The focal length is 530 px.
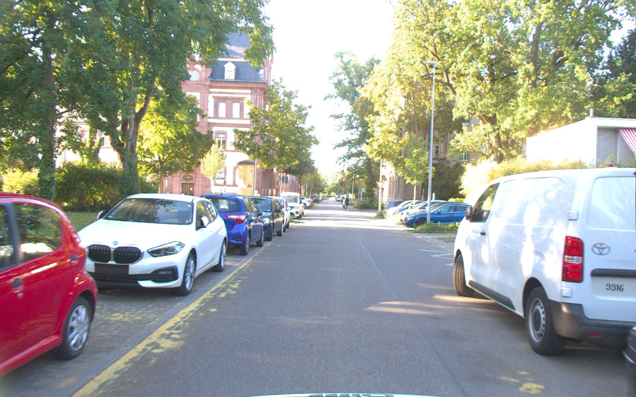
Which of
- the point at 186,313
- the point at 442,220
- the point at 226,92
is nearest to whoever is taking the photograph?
the point at 186,313

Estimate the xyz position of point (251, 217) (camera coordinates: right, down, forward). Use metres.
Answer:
(-1.88, 0.55, 14.13)

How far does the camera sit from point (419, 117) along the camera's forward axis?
64.2m

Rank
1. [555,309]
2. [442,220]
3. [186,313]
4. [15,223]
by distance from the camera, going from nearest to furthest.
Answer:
[15,223] < [555,309] < [186,313] < [442,220]

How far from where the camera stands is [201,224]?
29.3 feet

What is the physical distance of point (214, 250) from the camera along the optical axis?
977 centimetres

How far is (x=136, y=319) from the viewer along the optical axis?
649 centimetres

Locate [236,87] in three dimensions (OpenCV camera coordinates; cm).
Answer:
(-1134, -1343, 6999)

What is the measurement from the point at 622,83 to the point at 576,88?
422 cm

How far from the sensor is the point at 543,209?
5.83 m

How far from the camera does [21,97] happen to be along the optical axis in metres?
14.2

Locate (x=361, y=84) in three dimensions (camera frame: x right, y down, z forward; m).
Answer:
(5.18, -14.48, 73.07)

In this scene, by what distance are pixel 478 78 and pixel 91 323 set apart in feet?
155

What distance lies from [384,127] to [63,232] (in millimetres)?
42705

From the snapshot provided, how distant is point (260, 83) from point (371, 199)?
71.6ft

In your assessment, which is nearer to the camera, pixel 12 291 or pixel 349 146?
pixel 12 291

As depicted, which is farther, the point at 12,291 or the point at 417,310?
the point at 417,310

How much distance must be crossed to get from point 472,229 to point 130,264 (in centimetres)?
509

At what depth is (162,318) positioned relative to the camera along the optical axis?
260 inches

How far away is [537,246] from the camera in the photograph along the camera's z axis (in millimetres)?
5706

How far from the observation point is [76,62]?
13.9 meters

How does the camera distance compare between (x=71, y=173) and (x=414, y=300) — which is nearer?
(x=414, y=300)

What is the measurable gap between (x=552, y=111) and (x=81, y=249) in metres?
40.2
